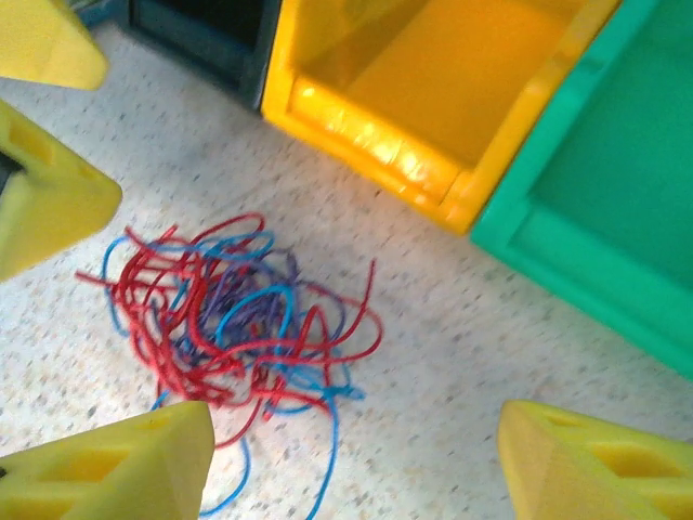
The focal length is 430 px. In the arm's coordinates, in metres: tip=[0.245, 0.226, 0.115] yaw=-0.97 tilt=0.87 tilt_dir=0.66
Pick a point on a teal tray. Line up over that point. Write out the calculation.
Teal tray: pixel (588, 213)
Going straight down, the gripper lands at: (369, 435)
Offset right in the image ≈ 0.110 m
Offset up in the image ≈ 0.100 m
Image right, in the arm's axes = (cos(yaw), sin(yaw)) = (cos(-0.97), sin(-0.97)) = (0.565, -0.825)
Image up, in the arm's axes = (-sin(yaw), cos(yaw)) = (0.825, 0.565)
Move = offset right * image right + offset up * image up = 0.110 * (0.565, -0.825) + 0.100 * (0.825, 0.565) = (0.145, -0.034) m
Target = tip + move = (0.245, 0.226) + (0.145, -0.034) = (0.390, 0.192) m
Distance to move = sqrt(0.145^2 + (-0.034)^2) = 0.149 m
Lined up before the move (within 0.02 m)? 0.149 >= 0.02, so no
